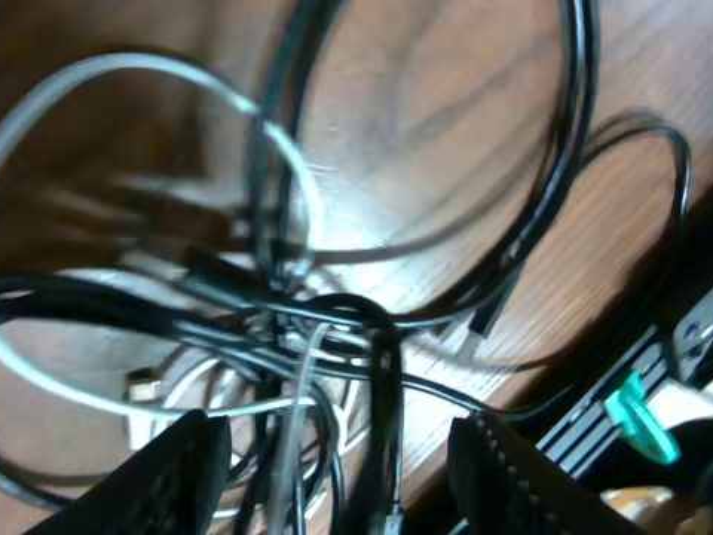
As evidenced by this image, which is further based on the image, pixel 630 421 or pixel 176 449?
pixel 630 421

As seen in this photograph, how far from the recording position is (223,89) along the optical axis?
0.388ft

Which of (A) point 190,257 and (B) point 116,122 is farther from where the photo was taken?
(A) point 190,257

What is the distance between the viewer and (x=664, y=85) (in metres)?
0.198

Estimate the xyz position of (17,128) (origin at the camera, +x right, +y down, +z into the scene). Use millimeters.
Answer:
(-73, -30, 101)

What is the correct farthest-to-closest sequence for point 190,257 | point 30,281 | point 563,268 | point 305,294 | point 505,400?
point 505,400
point 563,268
point 305,294
point 190,257
point 30,281

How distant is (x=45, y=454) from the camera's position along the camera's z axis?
0.441 ft

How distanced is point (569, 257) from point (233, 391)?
15.2 cm

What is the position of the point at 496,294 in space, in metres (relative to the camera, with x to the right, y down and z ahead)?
(0.055, 0.011, 0.194)

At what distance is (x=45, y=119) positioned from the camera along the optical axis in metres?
0.103

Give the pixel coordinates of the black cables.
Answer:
(375, 364)

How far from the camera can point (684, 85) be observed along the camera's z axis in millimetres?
203

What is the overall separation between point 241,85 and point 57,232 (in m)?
0.057

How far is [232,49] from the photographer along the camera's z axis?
0.115 metres

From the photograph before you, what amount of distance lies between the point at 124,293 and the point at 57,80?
0.160 ft

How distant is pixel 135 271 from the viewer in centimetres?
12.6

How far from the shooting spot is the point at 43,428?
131mm

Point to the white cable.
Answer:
(80, 70)

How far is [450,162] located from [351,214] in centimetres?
3.9
